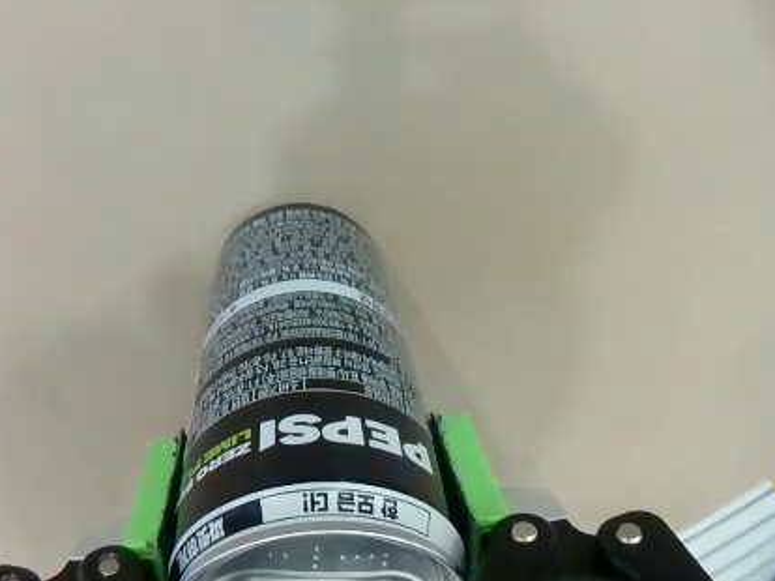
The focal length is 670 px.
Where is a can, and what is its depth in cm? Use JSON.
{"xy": [315, 563], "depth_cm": 9.8}
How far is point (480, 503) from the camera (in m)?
0.11
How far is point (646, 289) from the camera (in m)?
0.23
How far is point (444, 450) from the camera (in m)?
0.13
